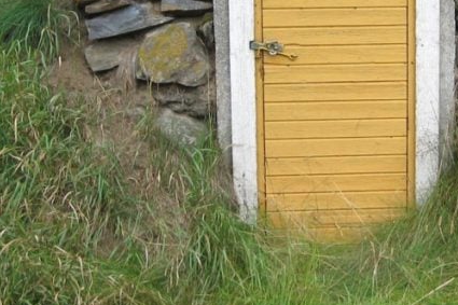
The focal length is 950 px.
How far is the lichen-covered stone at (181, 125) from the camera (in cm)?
542.6
